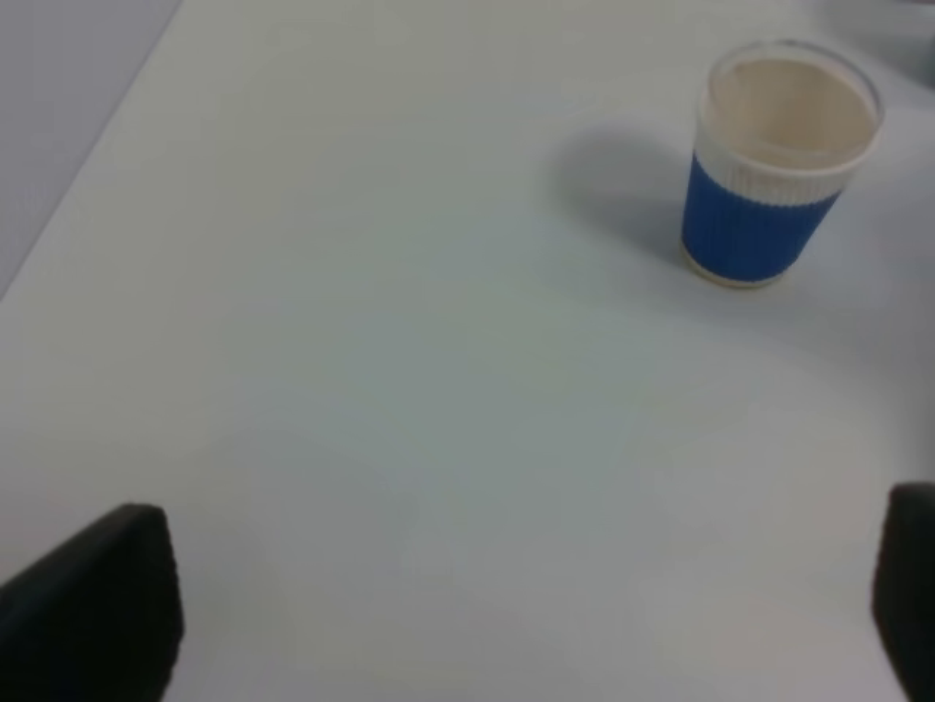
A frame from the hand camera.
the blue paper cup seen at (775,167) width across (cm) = 6.7
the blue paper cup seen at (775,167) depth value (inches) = 13.7
